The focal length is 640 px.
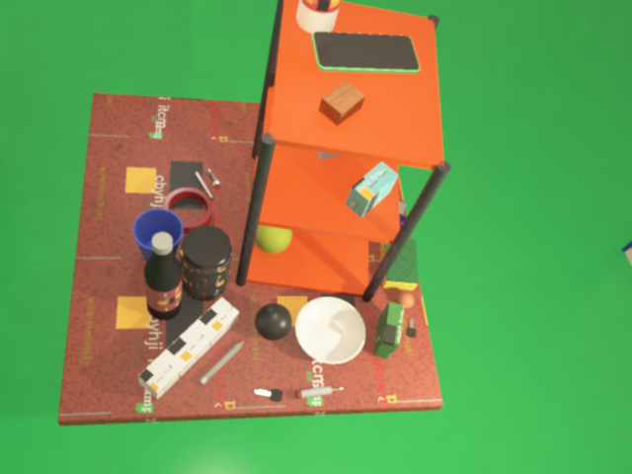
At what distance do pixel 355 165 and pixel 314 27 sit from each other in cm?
26.0

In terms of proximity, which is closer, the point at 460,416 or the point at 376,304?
the point at 376,304

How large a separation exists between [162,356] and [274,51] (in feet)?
1.81

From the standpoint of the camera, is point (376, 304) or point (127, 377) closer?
point (127, 377)

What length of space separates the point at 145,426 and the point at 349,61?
4.583 feet

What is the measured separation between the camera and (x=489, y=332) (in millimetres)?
2315

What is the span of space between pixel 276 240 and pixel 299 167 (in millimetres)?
162

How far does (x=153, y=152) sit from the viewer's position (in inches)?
52.25

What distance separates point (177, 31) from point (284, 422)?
5.703 ft

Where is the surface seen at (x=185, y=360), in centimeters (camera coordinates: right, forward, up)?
(-21.9, 107.6, -20.7)

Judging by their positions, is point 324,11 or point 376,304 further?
point 376,304

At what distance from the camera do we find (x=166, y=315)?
112.9 cm

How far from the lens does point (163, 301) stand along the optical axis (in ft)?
3.54

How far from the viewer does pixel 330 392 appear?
3.688ft

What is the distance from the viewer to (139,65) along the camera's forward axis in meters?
2.65

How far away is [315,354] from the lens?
1154mm

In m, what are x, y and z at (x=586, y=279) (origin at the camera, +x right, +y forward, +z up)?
(1.056, 2.517, -0.168)

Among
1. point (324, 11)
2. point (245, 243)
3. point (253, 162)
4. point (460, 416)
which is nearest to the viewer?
point (324, 11)

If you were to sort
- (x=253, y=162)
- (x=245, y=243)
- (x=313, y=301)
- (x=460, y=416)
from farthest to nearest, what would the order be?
(x=460, y=416) > (x=253, y=162) > (x=313, y=301) > (x=245, y=243)

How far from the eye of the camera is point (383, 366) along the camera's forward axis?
1180 millimetres

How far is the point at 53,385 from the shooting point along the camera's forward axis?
1937mm

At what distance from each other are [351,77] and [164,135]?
0.55 metres

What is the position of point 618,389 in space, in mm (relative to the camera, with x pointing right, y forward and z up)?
(1079, 2294, -544)
